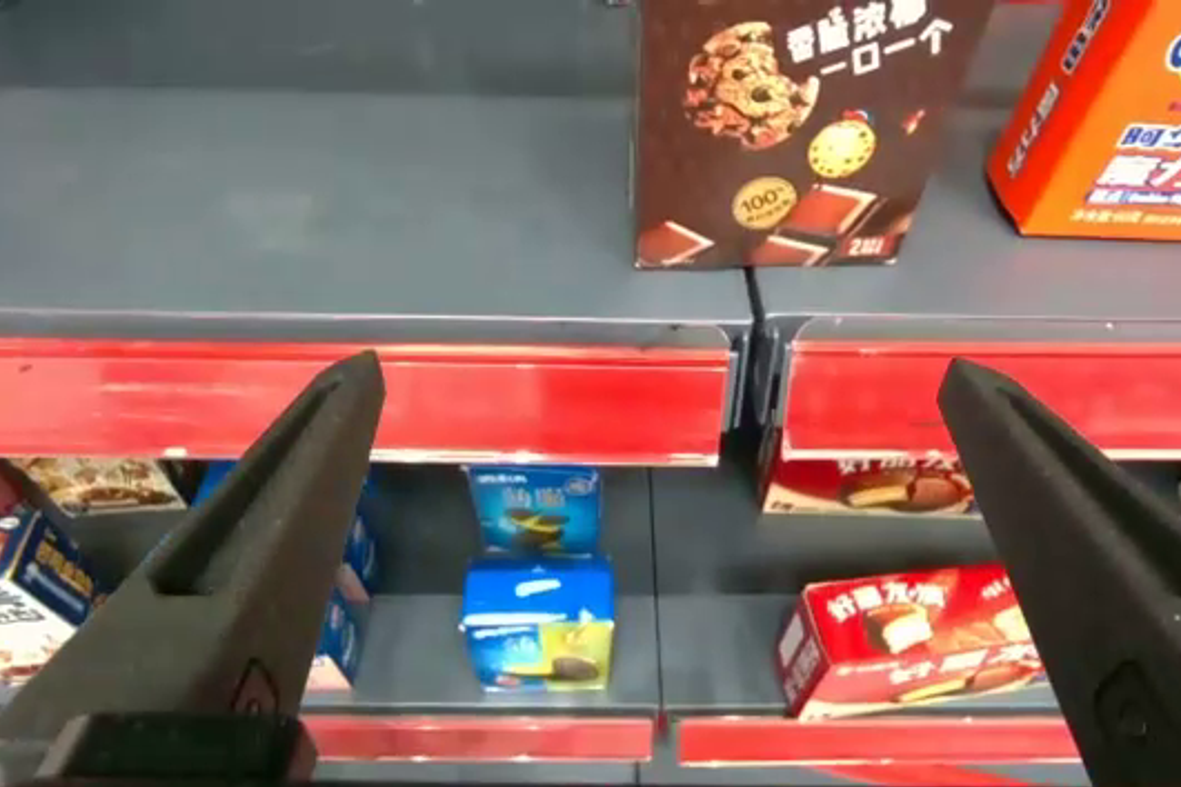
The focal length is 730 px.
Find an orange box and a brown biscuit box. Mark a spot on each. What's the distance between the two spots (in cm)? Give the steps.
Orange box: at (1175, 112), depth ≈ 20.2 cm
Brown biscuit box: at (810, 123), depth ≈ 19.3 cm
Offset in the image plane ≈ 10.7 cm
Depth offset = 20.2 - 19.3 = 0.9 cm
Total distance = sqrt(offset in the image plane^2 + depth offset^2) = sqrt(10.7^2 + 0.9^2) = 10.7 cm
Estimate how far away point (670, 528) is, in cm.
58.3
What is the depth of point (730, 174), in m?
0.20
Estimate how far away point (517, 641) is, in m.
0.44
